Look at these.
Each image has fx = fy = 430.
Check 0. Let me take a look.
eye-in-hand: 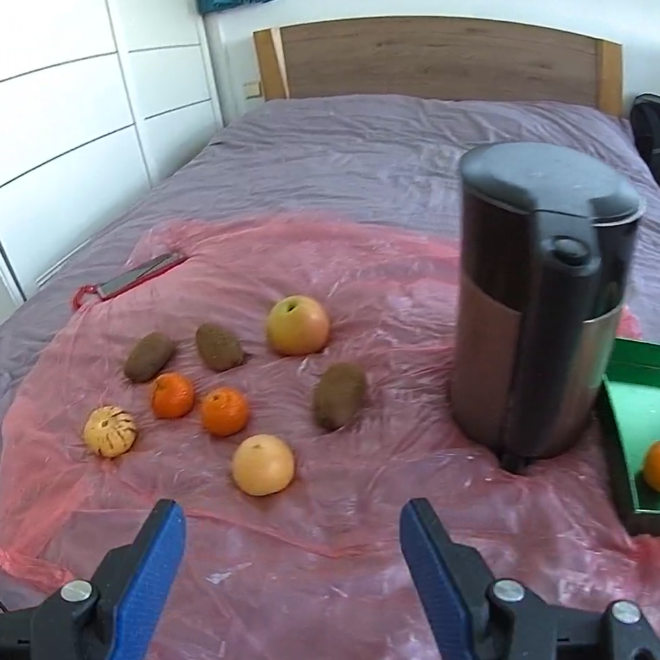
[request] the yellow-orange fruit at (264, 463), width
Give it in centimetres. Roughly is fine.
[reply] Maybe 5 centimetres.
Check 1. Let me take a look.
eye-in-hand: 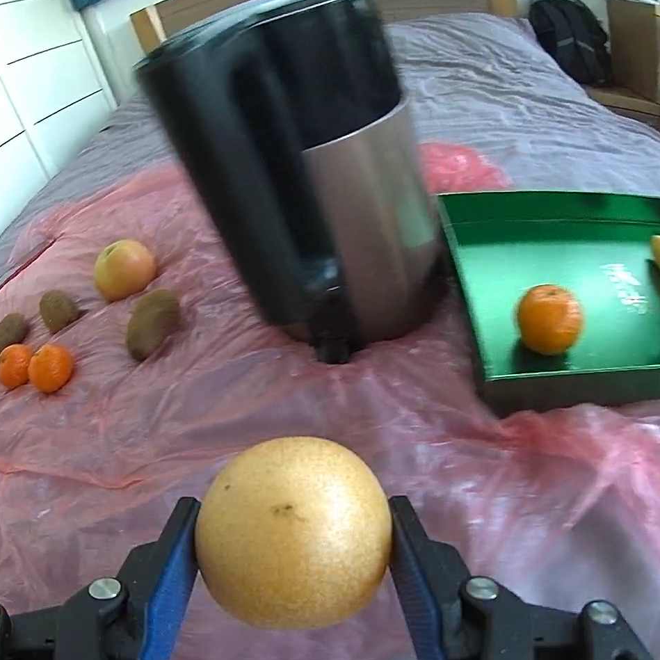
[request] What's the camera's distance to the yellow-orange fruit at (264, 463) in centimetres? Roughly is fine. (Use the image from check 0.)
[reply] Somewhere near 34 centimetres.
